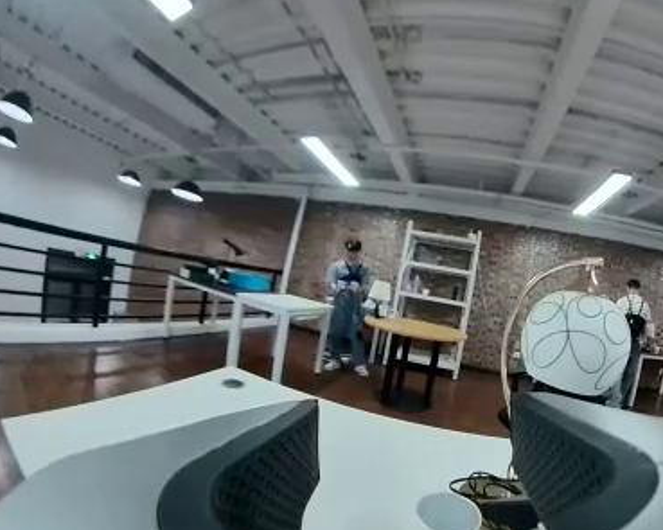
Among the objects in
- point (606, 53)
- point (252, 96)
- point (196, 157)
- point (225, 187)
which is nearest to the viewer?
point (606, 53)

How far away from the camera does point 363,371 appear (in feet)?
10.095

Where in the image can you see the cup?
(450, 514)

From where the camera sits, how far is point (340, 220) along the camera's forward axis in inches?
188.22

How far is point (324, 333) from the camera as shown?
2.984 metres

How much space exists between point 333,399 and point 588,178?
400.4 centimetres

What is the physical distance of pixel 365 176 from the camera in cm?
463.7

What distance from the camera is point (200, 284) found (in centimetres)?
290.3

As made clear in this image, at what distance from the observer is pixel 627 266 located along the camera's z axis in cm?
256.1

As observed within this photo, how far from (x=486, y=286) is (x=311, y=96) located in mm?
3506

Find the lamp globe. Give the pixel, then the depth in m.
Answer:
(575, 342), 0.194 m

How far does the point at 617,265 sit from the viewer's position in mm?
2656

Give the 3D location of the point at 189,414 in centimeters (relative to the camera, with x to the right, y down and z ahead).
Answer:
(-30.9, 30.1, 52.8)

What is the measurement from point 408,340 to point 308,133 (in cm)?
312.6

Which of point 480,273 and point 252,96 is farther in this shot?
point 480,273

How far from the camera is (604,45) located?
2.999ft

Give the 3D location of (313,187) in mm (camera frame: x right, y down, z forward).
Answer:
(-364, -1421, 5041)

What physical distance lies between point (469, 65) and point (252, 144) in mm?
3435

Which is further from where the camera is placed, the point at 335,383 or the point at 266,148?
the point at 266,148
